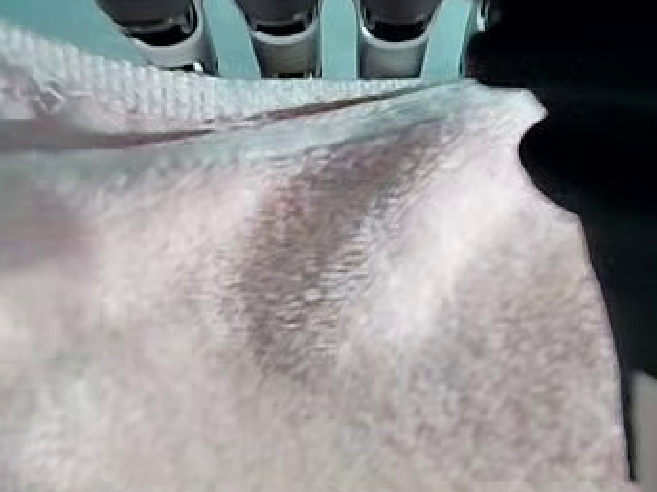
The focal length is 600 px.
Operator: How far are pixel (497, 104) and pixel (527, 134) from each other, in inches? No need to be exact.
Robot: About 2 inches.
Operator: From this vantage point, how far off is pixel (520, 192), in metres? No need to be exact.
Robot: The depth is 0.11 metres.
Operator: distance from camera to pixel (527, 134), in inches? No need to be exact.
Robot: It's 2 inches away.
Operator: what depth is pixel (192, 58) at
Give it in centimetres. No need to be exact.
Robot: 10 centimetres.
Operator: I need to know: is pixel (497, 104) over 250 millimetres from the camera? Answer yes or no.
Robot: No
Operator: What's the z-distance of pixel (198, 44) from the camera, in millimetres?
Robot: Close to 102 millimetres.
